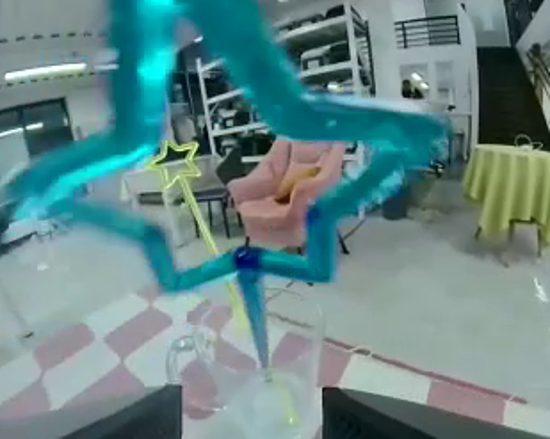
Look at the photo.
pixel x=387, y=322 depth estimate = 1.2 metres.
lens-to-pixel x=38, y=68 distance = 2.7 metres.
camera range to pixel x=435, y=311 = 1.2 metres.
pixel x=438, y=185 z distance from camera = 2.5 metres.
pixel x=344, y=235 distance from viewpoint = 2.2 metres.
d(pixel x=63, y=246, pixel x=344, y=235) = 3.5 metres.
pixel x=187, y=228 range from camera = 2.8 metres.
